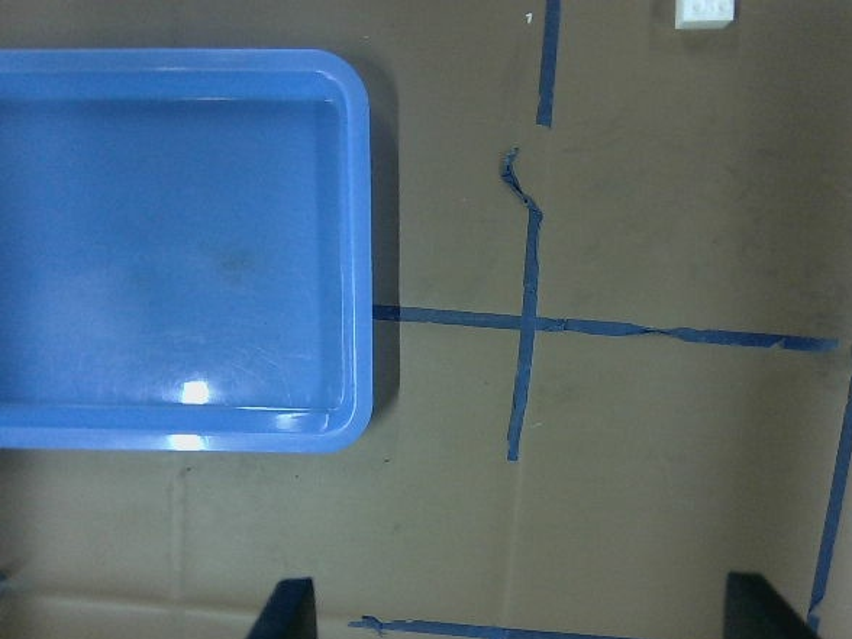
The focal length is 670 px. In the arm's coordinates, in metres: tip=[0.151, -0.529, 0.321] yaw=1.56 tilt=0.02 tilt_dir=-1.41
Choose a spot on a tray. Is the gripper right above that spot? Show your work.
Tray: at (184, 189)
Where the gripper would land: (494, 384)
Offset right in the picture ~ -0.215 m
Offset up in the picture ~ 0.141 m
Picture right, in the arm's axes = (cos(yaw), sin(yaw)) = (cos(1.56), sin(1.56)) = (0.011, 1.000)
Picture up, in the arm's axes = (-sin(yaw), cos(yaw)) = (-1.000, 0.011)
Move = offset right * picture right + offset up * picture up = -0.215 * (0.011, 1.000) + 0.141 * (-1.000, 0.011) = (-0.143, -0.213) m
Target = tip + move = (0.151, -0.529) + (-0.143, -0.213) = (0.008, -0.742) m
Length of the move = sqrt((-0.143)**2 + (-0.213)**2) = 0.257 m
Lined up (within 0.02 m)? 0.257 >= 0.02, so no
